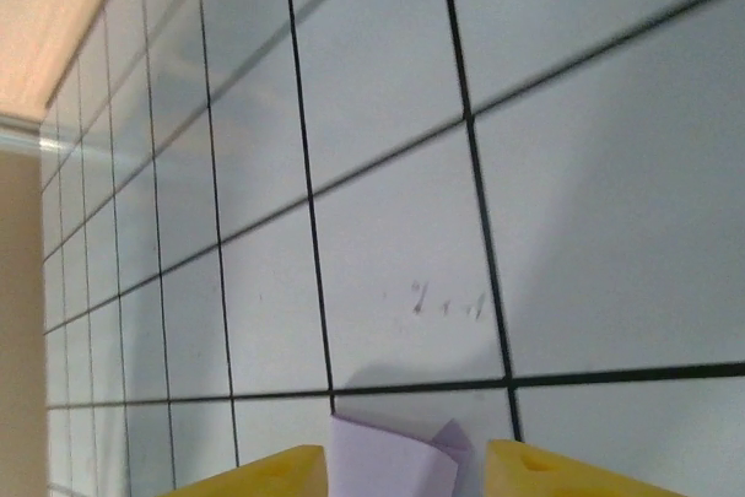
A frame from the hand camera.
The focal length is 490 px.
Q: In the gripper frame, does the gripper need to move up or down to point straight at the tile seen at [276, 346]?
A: In the gripper frame, pointing straight at the tile seen at [276, 346] requires the gripper to move down.
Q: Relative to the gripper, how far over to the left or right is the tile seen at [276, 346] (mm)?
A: The horizontal offset in the image from the tool tip to the tile seen at [276, 346] is 67 millimeters left.
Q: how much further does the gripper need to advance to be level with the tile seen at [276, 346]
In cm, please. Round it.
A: The approach depth from the fingertips to the tile seen at [276, 346] is about 16 centimeters.
